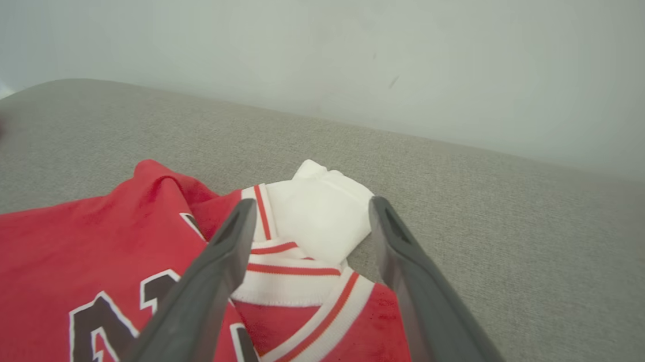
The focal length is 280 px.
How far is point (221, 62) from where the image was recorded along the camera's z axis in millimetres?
514

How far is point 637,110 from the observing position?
34.5 centimetres

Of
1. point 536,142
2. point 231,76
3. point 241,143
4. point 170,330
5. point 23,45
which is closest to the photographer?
point 170,330

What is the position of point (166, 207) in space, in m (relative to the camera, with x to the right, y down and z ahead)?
(-0.107, 0.018, 0.192)

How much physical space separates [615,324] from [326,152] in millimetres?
247

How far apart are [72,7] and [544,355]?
0.849 m

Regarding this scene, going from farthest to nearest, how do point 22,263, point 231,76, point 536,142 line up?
1. point 231,76
2. point 536,142
3. point 22,263

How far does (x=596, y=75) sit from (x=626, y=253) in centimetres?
26.8

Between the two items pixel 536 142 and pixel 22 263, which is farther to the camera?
pixel 536 142

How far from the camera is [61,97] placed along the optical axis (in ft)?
1.357

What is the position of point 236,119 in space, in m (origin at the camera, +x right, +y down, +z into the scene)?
(-0.104, -0.075, 0.350)

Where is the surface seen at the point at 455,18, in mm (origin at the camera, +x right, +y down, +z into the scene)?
(169, -206, 361)

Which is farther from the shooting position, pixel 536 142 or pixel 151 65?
pixel 151 65

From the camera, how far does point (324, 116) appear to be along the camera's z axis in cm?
51.2

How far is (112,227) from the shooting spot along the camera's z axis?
0.678ft

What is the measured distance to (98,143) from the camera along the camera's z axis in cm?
30.5

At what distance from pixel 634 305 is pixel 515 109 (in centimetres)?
30.9

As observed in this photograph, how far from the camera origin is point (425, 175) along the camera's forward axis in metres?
0.258

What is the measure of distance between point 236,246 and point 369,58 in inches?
16.05

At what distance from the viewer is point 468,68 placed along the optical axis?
38.9cm

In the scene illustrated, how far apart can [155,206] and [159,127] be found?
0.537ft

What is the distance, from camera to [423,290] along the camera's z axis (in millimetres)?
71

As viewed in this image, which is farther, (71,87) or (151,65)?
(151,65)
